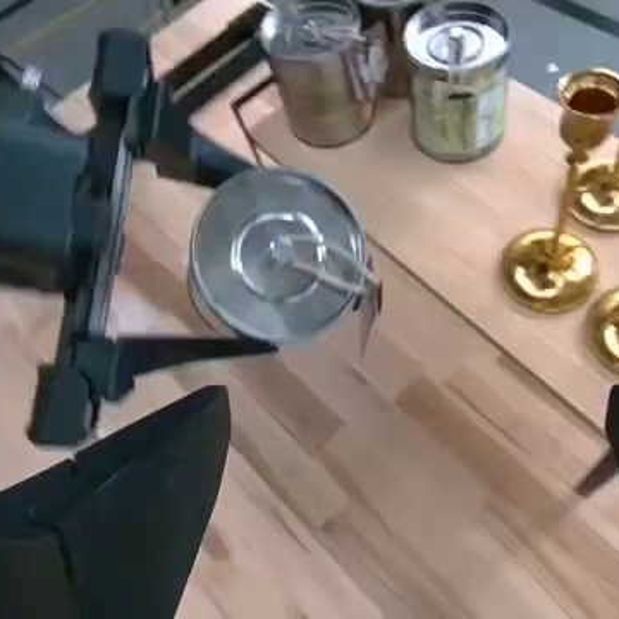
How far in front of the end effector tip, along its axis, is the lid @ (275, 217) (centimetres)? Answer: About 14.8 cm.
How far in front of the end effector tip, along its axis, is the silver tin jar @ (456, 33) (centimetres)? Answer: About 33.5 cm.
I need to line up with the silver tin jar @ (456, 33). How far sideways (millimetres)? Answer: Right: 45 mm.
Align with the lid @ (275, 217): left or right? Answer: Left.
